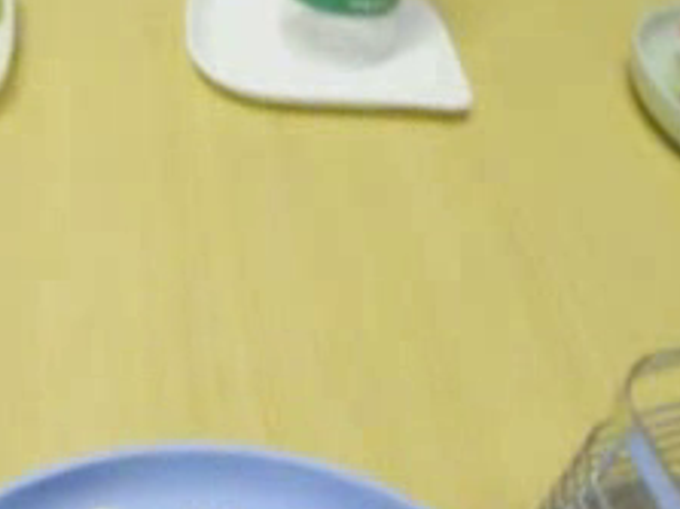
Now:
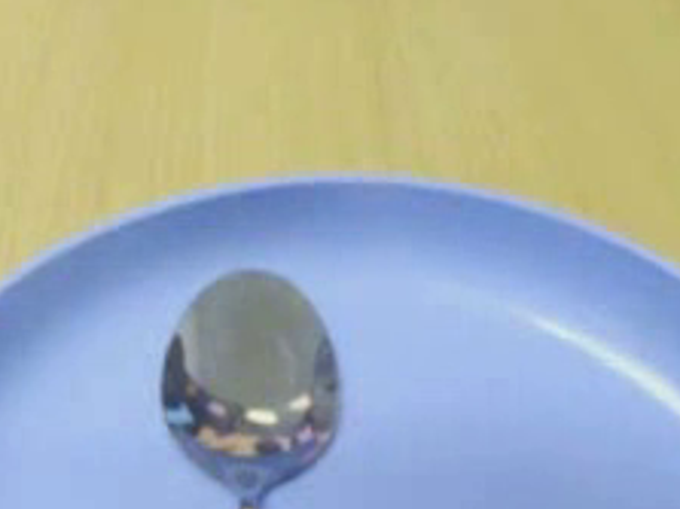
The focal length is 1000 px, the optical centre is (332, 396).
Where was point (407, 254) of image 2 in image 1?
[201, 493]
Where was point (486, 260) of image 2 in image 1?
[264, 494]
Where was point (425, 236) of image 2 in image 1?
[214, 479]
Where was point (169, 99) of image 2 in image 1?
[14, 329]
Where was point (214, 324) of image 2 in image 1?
out of view
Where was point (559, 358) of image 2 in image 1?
out of view
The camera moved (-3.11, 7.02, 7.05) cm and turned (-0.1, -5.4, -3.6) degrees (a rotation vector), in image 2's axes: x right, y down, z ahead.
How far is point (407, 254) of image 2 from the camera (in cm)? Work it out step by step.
Match in image 1: (201, 493)
Lens distortion: too large to triangulate
Depth ≈ 23.4 cm
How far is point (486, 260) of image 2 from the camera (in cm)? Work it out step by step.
Match in image 1: (264, 494)
Lens distortion: too large to triangulate
Depth ≈ 23.3 cm
